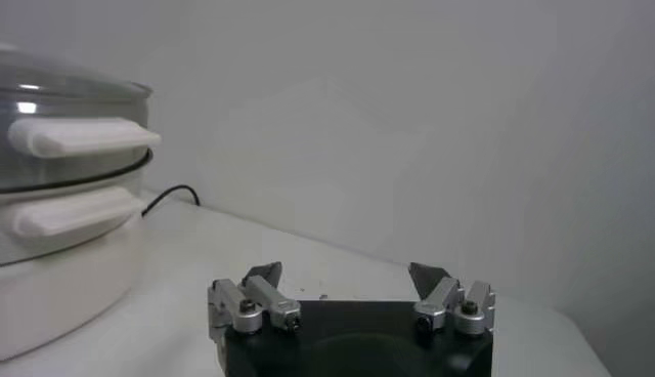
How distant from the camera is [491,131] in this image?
0.466m

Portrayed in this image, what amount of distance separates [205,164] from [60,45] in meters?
0.398

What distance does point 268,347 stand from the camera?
13.0 cm

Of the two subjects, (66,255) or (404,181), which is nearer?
(66,255)

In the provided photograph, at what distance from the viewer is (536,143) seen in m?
0.453

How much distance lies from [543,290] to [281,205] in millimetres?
432

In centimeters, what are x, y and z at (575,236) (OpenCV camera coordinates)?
(34.1, 6.4, 46.4)

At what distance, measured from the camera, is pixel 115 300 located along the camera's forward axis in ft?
1.120

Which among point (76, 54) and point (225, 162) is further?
point (76, 54)

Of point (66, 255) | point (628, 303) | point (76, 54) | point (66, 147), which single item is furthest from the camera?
point (76, 54)

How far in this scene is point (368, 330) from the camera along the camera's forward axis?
143 mm

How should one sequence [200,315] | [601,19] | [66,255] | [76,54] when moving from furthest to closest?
[76,54], [601,19], [200,315], [66,255]

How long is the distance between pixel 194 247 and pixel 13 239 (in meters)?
0.263

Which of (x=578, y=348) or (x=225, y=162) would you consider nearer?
(x=578, y=348)

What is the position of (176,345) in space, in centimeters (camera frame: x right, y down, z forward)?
(-14.9, 14.9, 32.0)

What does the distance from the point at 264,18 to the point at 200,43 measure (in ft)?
0.427

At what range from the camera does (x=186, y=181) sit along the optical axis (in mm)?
644

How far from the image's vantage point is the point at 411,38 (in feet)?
1.545

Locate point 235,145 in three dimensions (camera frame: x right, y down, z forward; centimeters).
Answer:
(-17.0, -7.8, 59.5)

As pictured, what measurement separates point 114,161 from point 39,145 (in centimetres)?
7.9

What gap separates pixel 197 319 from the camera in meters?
0.357

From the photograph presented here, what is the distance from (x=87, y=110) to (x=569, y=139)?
1.763 ft

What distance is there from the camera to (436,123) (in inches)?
19.14
